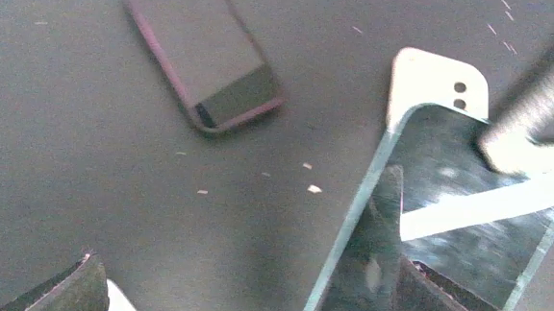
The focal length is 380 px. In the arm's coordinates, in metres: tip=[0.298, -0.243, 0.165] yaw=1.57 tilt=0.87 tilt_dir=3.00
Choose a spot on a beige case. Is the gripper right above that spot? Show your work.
Beige case: at (434, 82)
Where the gripper would land: (211, 302)
Error right in the image ≈ 0.178 m
Error up in the image ≈ 0.173 m
Image right, in the arm's axes = (cos(yaw), sin(yaw)) = (cos(1.57), sin(1.57)) = (0.001, 1.000)
Image up, in the arm's axes = (-sin(yaw), cos(yaw)) = (-1.000, 0.001)
Move = error right × image right + error up × image up = 0.178 × (0.001, 1.000) + 0.173 × (-1.000, 0.001) = (-0.173, 0.178) m
New position = tip + move = (0.298, -0.243) + (-0.173, 0.178) = (0.125, -0.065) m
Length of the move = √((-0.173)² + 0.178²) = 0.248 m
Lined up (within 0.02 m)? 0.248 ≥ 0.02, so no
